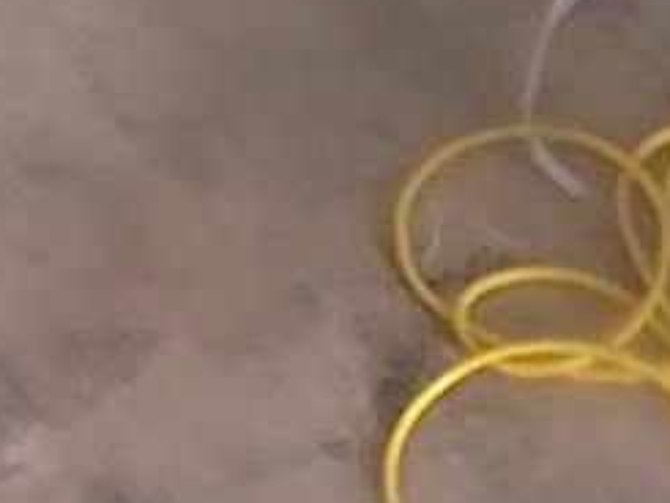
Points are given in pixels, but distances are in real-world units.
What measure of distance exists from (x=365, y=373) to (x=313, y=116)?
220 millimetres

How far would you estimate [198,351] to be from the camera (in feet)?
3.375

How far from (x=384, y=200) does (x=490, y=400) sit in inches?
6.76

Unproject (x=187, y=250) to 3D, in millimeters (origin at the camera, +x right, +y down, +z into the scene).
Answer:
(-96, -1, 1083)

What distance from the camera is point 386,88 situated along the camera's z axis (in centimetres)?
116.5

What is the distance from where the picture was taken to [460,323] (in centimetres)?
103.0

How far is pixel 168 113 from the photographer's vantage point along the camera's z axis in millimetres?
1177

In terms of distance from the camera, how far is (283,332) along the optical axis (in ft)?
3.405

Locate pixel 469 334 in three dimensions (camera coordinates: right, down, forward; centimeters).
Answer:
(8.4, 5.2, 102.5)

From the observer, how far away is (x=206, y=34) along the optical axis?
1.219 metres

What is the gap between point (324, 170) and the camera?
112.2cm

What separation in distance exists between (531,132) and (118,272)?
11.59 inches

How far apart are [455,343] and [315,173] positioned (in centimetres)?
16.9

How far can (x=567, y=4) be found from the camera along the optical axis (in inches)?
46.87

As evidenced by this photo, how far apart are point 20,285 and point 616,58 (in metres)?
0.438

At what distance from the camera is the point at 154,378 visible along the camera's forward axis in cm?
101.8

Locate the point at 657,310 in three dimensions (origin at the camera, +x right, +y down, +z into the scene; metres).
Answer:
(0.202, 0.037, 1.020)
